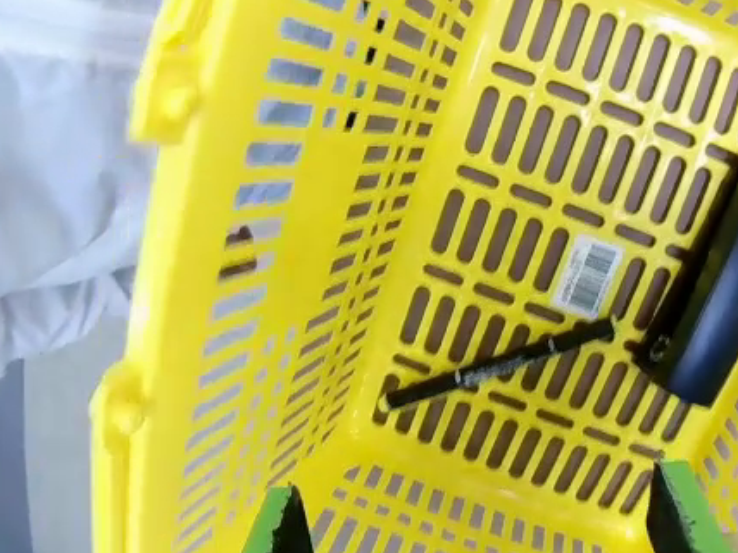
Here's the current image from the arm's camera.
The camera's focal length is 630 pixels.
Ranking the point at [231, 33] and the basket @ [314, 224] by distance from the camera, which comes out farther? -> I think the basket @ [314, 224].
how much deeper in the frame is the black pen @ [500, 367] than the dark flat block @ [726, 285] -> Estimated 7.4 cm.
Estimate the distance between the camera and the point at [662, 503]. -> About 12.1 cm.
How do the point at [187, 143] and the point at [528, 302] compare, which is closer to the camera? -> The point at [187, 143] is closer to the camera.
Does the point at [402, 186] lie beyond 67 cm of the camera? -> nope
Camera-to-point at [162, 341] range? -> I'd say 16.1 cm.
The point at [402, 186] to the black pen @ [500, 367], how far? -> Roughly 10.5 cm.
